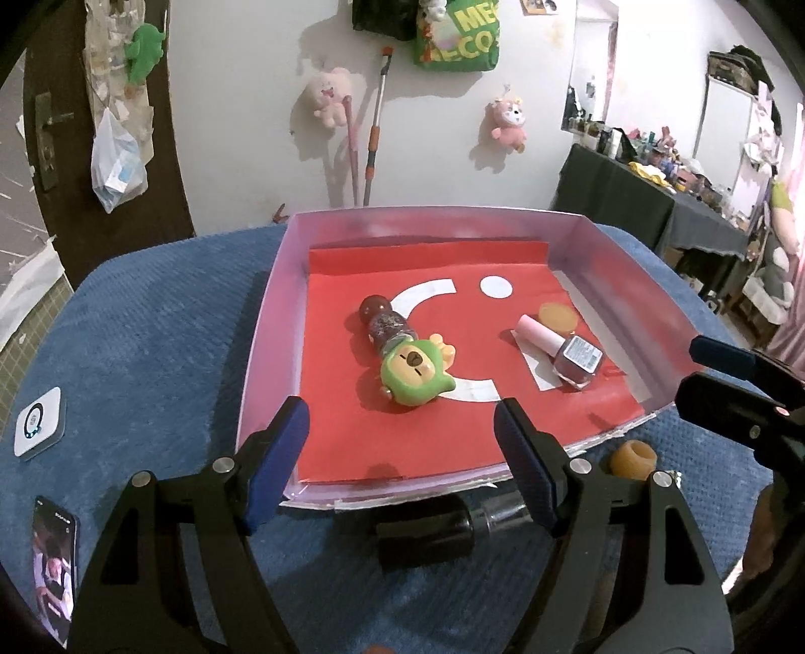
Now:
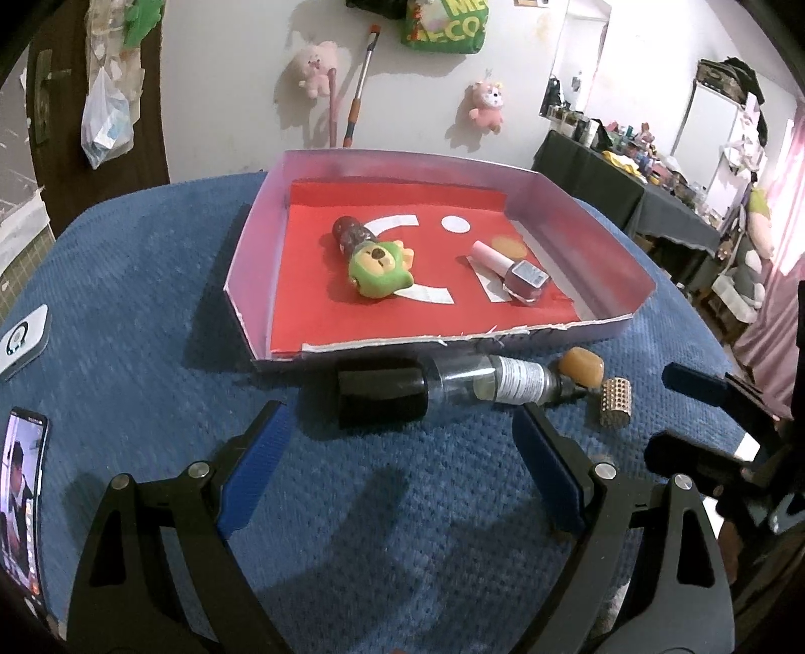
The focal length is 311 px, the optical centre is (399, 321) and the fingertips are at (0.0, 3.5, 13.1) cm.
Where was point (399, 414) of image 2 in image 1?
[443, 554]
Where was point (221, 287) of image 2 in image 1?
[238, 391]
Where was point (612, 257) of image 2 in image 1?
[658, 304]
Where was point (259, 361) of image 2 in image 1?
[287, 505]
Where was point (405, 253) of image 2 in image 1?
[444, 353]
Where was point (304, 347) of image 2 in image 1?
[335, 505]
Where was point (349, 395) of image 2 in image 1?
[387, 539]
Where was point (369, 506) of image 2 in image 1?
[411, 633]
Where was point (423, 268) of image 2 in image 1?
[464, 356]
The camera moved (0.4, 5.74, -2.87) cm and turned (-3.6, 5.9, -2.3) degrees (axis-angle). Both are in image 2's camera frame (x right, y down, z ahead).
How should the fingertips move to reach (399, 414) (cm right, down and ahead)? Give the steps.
Same point in image 1: (443, 554)
Lens distortion: too large to triangulate
Depth by eye ≈ 14.7 cm
Right of the camera = (x - centre x) * depth / focal length = (399 - 399) * 14.7 / 311 = 0.0 cm
Down from the camera = (y - centre y) * depth / focal length = (414 - 321) * 14.7 / 311 = 4.4 cm
From the fingertips = (right, down, depth) - fingertips = (0.0, 4.4, 14.7) - (0.0, 3.5, 13.1) = (0.0, 0.9, 1.6) cm
Between the fingers? maybe
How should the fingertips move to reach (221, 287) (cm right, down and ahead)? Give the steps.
Same point in image 1: (238, 391)
Lens distortion: too large to triangulate
Depth by eye ≈ 21.7 cm
Right of the camera ≈ -14.2 cm
Down from the camera ≈ -2.7 cm
From the fingertips = (right, down, depth) - fingertips = (-14.2, -2.7, 21.7) - (0.0, 3.5, 13.1) = (-14.2, -6.2, 8.6) cm
Between the fingers? no
